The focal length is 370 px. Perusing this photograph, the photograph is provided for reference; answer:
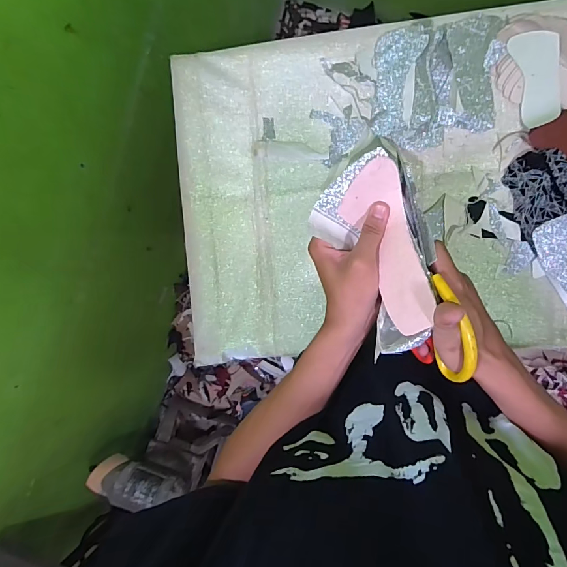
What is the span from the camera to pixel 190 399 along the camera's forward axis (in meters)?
1.62

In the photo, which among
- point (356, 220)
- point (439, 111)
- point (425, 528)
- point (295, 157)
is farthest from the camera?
point (295, 157)

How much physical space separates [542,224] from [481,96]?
252mm

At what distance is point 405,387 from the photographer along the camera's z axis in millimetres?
340

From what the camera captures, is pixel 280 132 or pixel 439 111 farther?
pixel 280 132

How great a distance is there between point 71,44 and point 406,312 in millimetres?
806

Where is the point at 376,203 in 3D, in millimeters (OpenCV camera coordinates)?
(89, -75, 337)

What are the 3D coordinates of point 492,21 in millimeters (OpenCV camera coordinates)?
(366, -454, 607)

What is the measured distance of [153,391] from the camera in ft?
4.97

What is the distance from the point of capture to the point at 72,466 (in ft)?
3.87

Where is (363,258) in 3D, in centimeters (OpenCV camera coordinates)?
(7.5, -2.2, 33.0)

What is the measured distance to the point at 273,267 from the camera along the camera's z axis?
748 mm

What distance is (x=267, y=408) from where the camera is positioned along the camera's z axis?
395 millimetres

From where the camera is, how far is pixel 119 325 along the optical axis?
1.18 m

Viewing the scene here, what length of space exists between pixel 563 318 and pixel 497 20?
53.7cm

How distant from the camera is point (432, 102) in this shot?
62.4 centimetres

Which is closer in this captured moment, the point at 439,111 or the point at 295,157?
the point at 439,111

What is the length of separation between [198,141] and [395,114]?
37.7 cm

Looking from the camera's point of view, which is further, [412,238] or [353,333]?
[353,333]

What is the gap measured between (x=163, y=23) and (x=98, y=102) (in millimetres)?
285

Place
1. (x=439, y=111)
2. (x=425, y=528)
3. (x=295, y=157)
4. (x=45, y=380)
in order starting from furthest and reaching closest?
(x=45, y=380)
(x=295, y=157)
(x=439, y=111)
(x=425, y=528)

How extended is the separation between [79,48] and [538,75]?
83.8 cm

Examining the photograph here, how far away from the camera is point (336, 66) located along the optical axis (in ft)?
2.25
